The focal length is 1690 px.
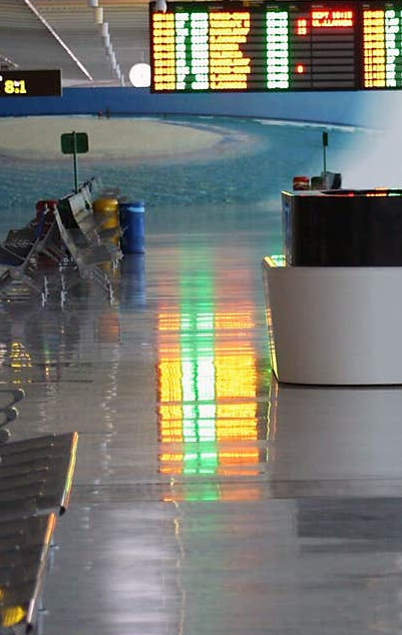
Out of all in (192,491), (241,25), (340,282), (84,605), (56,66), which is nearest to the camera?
(84,605)

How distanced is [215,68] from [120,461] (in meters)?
11.0

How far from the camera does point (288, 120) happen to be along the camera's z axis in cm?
5149

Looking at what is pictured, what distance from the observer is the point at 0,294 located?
63.5 feet

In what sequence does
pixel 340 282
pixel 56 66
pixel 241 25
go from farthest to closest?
pixel 56 66 → pixel 241 25 → pixel 340 282

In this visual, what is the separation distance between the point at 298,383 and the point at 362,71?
8842 mm

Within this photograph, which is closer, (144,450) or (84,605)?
(84,605)

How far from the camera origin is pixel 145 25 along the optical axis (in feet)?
140

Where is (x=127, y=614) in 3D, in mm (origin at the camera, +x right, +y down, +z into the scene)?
(-248, 1006, 5697)

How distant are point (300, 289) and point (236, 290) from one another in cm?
794

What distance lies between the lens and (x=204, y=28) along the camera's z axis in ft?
62.9

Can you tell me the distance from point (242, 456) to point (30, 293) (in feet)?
36.0

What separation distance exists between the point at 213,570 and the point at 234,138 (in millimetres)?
46182

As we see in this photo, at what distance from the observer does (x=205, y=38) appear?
1917cm

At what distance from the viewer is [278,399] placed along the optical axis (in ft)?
35.4

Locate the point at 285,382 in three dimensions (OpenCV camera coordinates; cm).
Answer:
(57, 44, 1141)

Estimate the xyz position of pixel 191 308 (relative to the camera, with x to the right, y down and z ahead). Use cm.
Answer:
(-9, -9, 1704)

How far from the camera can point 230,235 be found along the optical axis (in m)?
32.7

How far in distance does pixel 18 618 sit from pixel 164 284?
53.0ft

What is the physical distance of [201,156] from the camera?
52.3 meters

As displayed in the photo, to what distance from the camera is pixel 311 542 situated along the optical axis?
6.74 m

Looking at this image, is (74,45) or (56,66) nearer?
(74,45)

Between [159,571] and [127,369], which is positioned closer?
[159,571]
